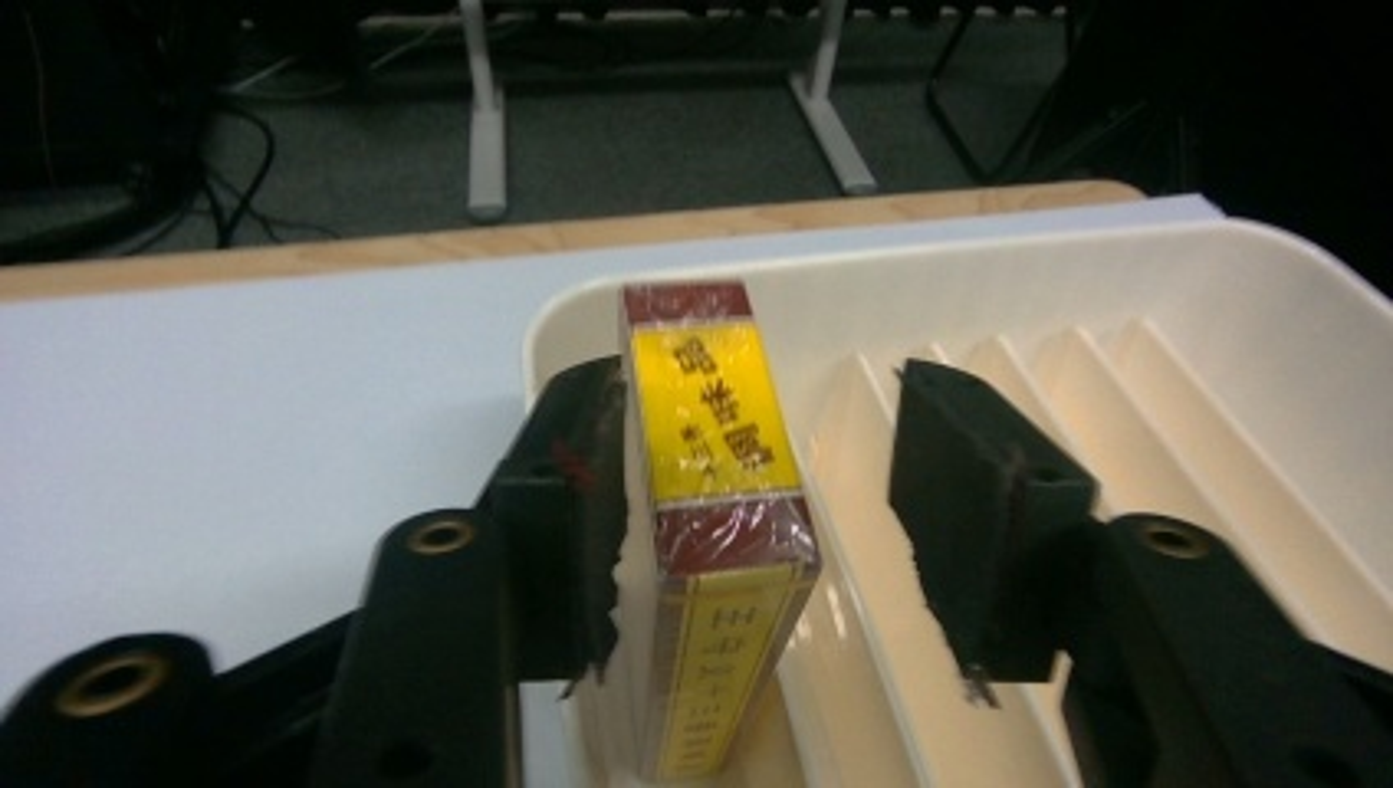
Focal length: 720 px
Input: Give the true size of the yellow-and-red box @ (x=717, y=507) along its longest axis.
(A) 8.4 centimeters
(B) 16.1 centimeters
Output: (A) 8.4 centimeters
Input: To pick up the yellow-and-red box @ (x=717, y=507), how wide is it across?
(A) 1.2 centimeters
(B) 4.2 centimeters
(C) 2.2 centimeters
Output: (C) 2.2 centimeters
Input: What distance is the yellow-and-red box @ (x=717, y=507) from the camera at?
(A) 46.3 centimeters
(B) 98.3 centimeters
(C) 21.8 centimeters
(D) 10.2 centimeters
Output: (D) 10.2 centimeters
